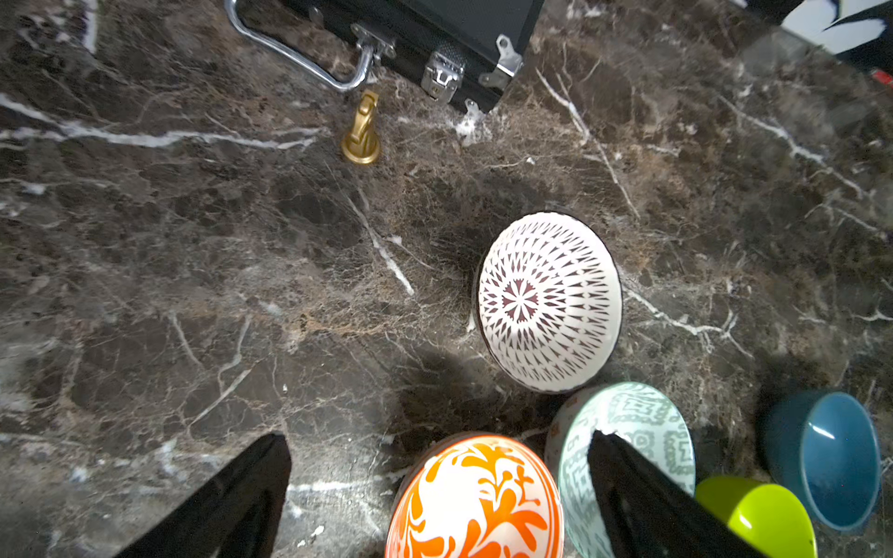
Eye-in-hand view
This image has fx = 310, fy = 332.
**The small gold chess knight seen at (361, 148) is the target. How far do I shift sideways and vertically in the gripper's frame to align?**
Left 5.4 centimeters and up 6.1 centimeters.

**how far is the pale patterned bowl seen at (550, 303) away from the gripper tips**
~17.0 centimeters.

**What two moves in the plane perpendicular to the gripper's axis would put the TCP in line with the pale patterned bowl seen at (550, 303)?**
Right 8.6 centimeters and down 4.1 centimeters.

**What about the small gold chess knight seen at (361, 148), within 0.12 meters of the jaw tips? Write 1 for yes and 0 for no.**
0

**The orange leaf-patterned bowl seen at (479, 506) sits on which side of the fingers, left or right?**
Right.

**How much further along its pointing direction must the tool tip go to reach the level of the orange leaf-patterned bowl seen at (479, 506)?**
~5.5 centimeters.

